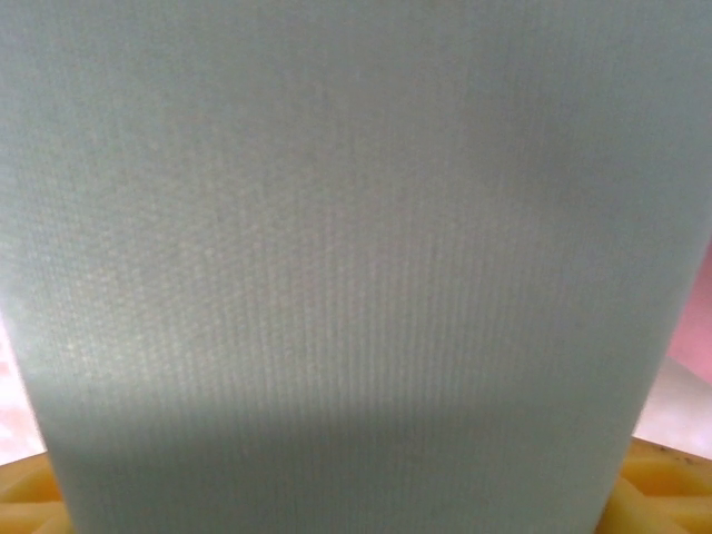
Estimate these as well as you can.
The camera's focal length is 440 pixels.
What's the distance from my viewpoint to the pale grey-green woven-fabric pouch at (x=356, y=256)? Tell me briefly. Depth: 4.6 cm.
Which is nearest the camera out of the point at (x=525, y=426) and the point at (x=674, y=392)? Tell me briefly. The point at (x=525, y=426) is in front.
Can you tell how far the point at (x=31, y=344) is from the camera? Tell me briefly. Roughly 4.7 cm from the viewpoint.
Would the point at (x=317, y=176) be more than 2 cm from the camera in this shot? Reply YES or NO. YES.
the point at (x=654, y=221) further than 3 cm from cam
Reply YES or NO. YES.
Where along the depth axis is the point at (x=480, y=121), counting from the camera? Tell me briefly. Maybe 4.3 cm.
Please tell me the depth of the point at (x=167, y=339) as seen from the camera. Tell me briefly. Roughly 4.7 cm.
